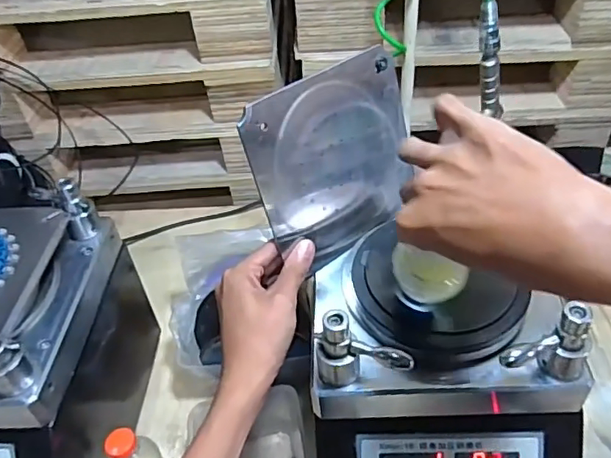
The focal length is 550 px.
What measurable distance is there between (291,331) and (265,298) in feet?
0.113

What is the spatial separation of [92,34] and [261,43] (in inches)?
15.34

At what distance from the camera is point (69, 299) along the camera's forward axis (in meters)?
0.539

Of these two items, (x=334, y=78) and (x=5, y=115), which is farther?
(x=5, y=115)

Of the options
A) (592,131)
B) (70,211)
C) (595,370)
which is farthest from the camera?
(592,131)

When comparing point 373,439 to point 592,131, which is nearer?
point 373,439

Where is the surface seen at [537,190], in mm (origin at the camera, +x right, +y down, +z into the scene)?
(116, -20, 267)

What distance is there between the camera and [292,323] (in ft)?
1.504

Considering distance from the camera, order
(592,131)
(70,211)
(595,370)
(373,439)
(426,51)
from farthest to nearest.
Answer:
(592,131) → (426,51) → (595,370) → (70,211) → (373,439)

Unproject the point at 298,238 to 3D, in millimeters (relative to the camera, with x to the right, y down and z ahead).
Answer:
(-5, 7, 497)

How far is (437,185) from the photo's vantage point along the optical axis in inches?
11.95

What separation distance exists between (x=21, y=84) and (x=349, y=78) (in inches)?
26.61

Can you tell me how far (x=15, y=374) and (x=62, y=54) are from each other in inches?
30.80

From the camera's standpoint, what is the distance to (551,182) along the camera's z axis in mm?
266

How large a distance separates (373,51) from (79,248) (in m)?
0.353

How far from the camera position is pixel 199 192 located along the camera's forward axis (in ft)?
3.943

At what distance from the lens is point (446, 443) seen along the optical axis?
455mm

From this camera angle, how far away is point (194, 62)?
3.002 feet

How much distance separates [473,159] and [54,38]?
0.997 m

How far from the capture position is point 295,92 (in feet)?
1.471

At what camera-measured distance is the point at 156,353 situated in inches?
29.68

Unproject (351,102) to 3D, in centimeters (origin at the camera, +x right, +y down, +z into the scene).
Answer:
(4.2, -11.6, 48.7)

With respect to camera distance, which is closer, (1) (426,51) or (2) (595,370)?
(2) (595,370)
